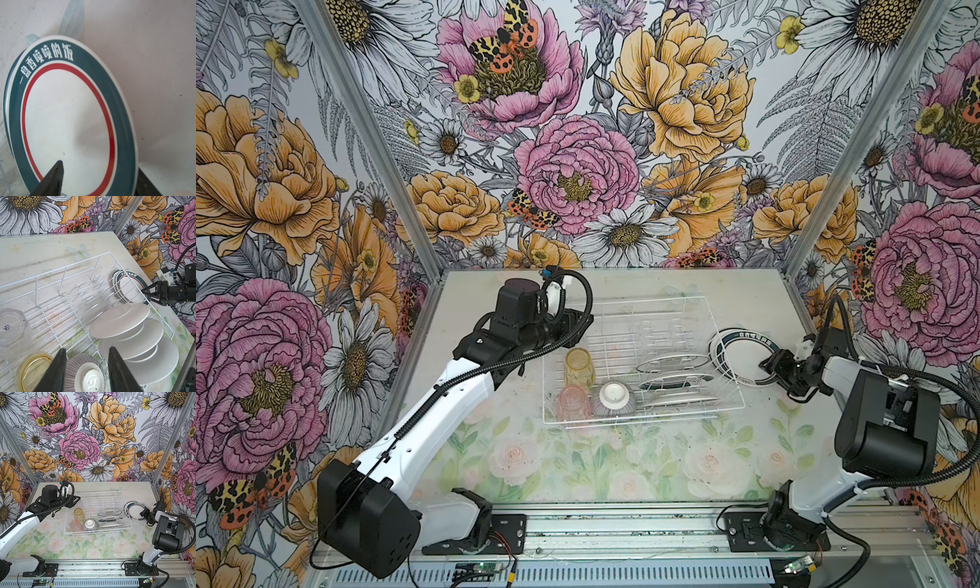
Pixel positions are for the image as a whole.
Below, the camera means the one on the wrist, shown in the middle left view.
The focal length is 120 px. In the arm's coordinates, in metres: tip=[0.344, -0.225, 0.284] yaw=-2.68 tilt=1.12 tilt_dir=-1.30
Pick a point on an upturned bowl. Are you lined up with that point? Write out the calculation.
Upturned bowl: at (92, 382)
Where the gripper would land if lowered vertically: (44, 372)
Gap right in the picture ≈ 0.089 m
Gap up in the picture ≈ -0.019 m
Picture right, in the arm's axes = (cos(yaw), sin(yaw)) = (cos(-2.68), sin(-2.68)) = (-0.895, -0.445)
Picture up, in the arm's axes = (-sin(yaw), cos(yaw)) = (0.445, -0.895)
Move = gap right × picture right + gap up × picture up = 0.089 × (-0.895, -0.445) + (-0.019) × (0.445, -0.895) = (-0.088, -0.023) m
New position = tip + move = (0.344, -0.225) + (-0.088, -0.023) = (0.256, -0.248) m
Distance to move = √((-0.088)² + (-0.023)²) = 0.091 m
Lined up (within 0.02 m)? 0.091 ≥ 0.02, so no
